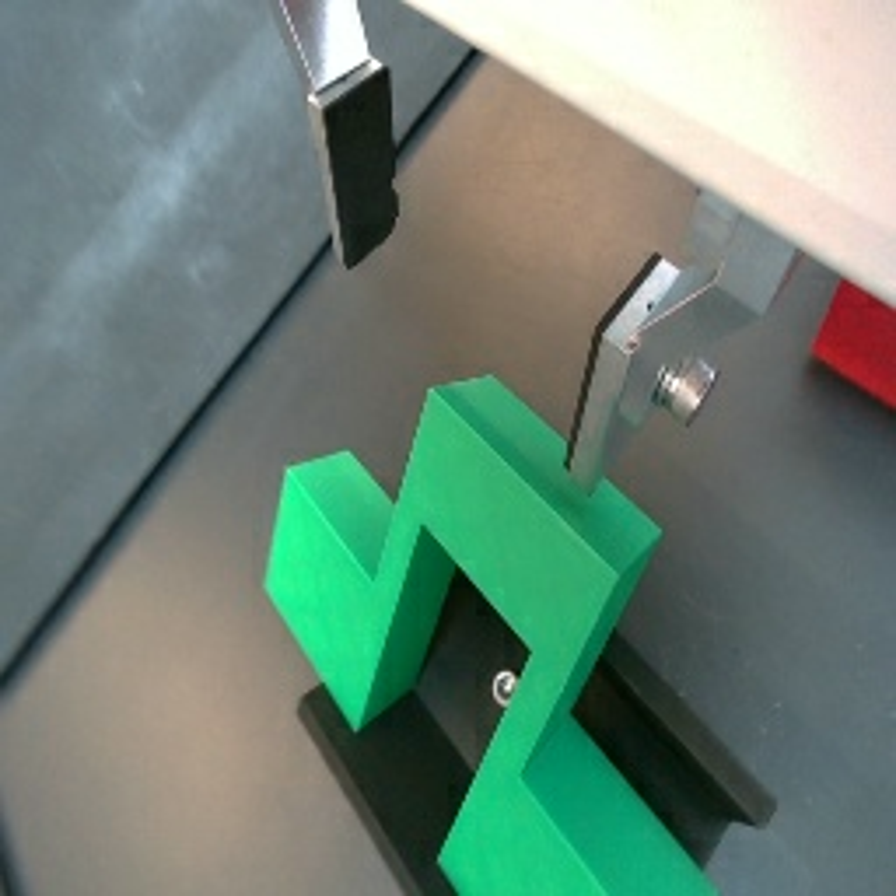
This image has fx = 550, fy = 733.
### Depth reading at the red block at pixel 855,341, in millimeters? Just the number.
191

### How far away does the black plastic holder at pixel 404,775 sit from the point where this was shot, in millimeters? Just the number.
185

